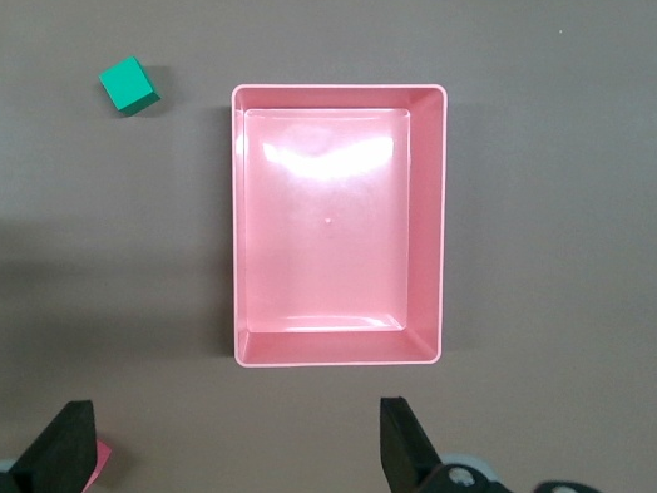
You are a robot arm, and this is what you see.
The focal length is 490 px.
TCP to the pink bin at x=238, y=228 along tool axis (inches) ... 17.0
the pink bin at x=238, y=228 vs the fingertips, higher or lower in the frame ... higher
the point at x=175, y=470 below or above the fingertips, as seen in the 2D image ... below
